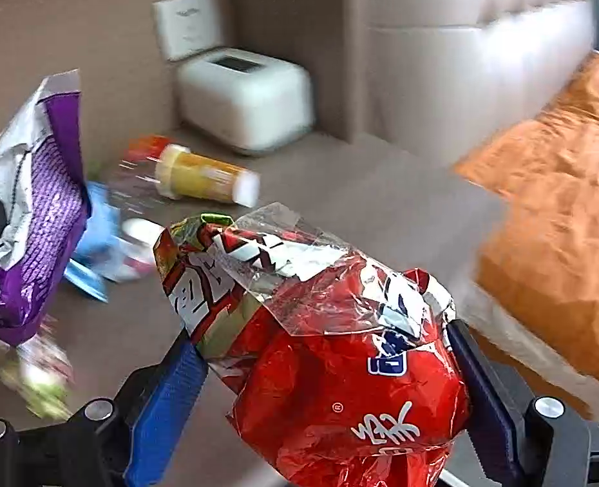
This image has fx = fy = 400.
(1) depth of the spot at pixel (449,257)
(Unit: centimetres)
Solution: Around 32.4 centimetres
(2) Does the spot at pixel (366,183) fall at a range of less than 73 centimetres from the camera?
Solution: Yes
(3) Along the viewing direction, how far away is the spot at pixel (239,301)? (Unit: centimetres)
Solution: Around 9.3 centimetres
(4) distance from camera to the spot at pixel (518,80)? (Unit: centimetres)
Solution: Around 75.3 centimetres
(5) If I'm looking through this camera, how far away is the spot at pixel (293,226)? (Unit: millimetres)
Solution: Around 105 millimetres
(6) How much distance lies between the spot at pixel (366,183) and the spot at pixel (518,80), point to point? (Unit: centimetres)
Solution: Around 63.7 centimetres
